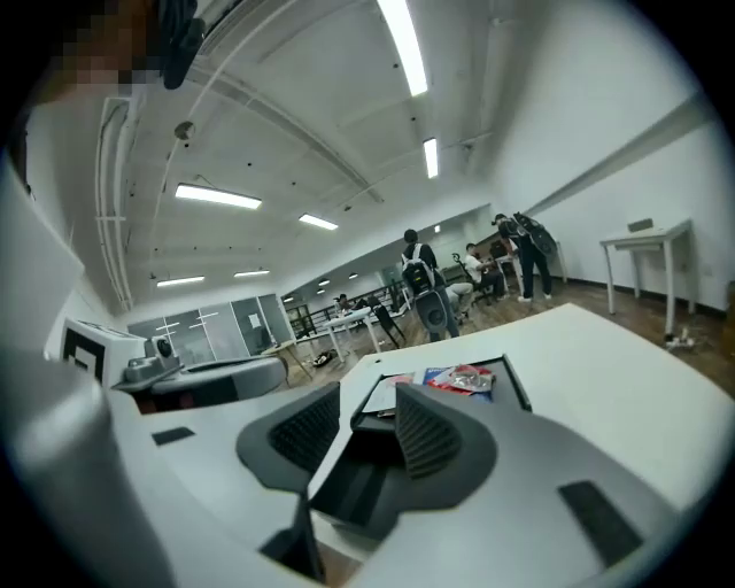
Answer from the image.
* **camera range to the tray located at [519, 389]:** 157mm.
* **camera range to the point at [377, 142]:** 2381mm.
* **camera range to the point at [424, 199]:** 3966mm.
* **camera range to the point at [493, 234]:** 3876mm.
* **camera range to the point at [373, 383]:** 476mm.
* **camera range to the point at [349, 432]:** 298mm.
